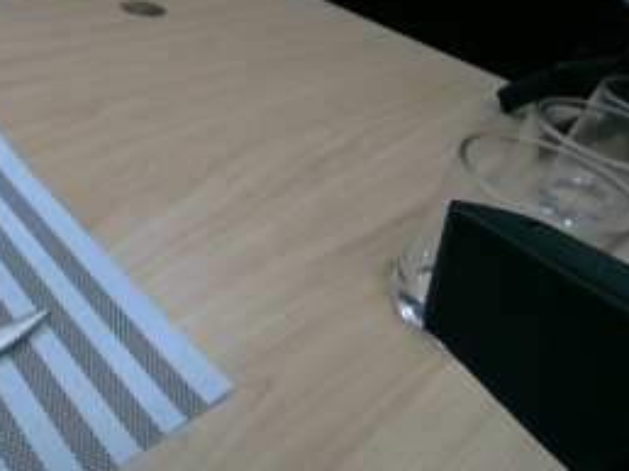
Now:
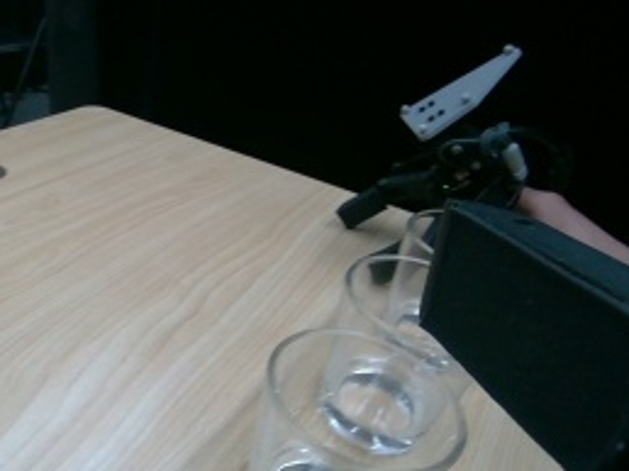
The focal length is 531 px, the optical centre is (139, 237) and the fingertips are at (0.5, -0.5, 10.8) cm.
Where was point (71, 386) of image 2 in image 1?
[237, 179]
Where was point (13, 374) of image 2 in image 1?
[186, 161]
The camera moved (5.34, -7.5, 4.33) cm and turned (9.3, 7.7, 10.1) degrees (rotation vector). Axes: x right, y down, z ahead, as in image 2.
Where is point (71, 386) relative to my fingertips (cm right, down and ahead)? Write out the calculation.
In image 1: (237, 179)
Lens distortion: small
Without the rotation = (237, 179) rotated by (-9.3, -7.7, -10.1) degrees = (161, 256)
Disparity in y = 256 - 386 = -130 px
Pixels from centre = 256 - 237 = 19 px
Depth = (focal length · move down - pixels from centre · move ahead) / disparity = (531 · (-7.5) - 19 · 4.33) / (-130) = (-3982.5 - 82.27) / (-130) = -4064.77 / (-130) = 31.3 cm
Right of the camera = (x - centre x) · depth / focal length = (71 - 139) · 31.3 / 531 = -4.0 cm
Down from the camera = (y - centre y) · depth / focal length = (386 - 237) · 31.3 / 531 = 8.8 cm
Offset = (right, down, depth) - fingertips = (-4.0, 8.8, 31.3) - (0.5, -0.5, 10.8) = (-4.5, 9.3, 20.5) cm
Between the fingers? no
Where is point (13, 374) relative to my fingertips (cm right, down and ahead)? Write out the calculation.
In image 1: (186, 161)
Lens distortion: small
Without the rotation = (186, 161) rotated by (-9.3, -7.7, -10.1) degrees = (108, 247)
Disparity in y = 247 - 374 = -127 px
Pixels from centre = 247 - 237 = 10 px
Depth = (focal length · move down - pixels from centre · move ahead) / disparity = (531 · (-7.5) - 10 · 4.33) / (-127) = (-3982.5 - 43.3) / (-127) = -4025.8 / (-127) = 31.7 cm
Right of the camera = (x - centre x) · depth / focal length = (13 - 139) · 31.7 / 531 = -7.5 cm
Down from the camera = (y - centre y) · depth / focal length = (374 - 237) · 31.7 / 531 = 8.2 cm
Offset = (right, down, depth) - fingertips = (-7.5, 8.2, 31.7) - (0.5, -0.5, 10.8) = (-8.0, 8.7, 20.9) cm
Between the fingers? no
